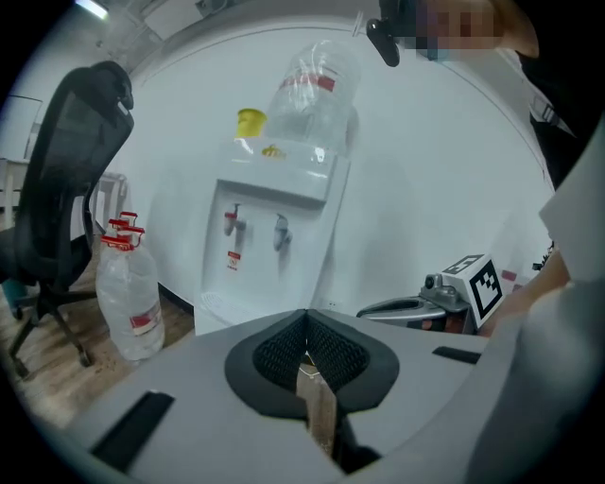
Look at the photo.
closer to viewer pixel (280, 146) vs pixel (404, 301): Pixel (404, 301)
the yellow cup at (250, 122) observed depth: 25.8 cm
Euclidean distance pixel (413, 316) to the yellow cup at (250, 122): 45.1 cm
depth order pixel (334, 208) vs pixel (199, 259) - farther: Pixel (199, 259)
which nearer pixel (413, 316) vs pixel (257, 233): Pixel (413, 316)
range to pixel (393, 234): 51.4 cm
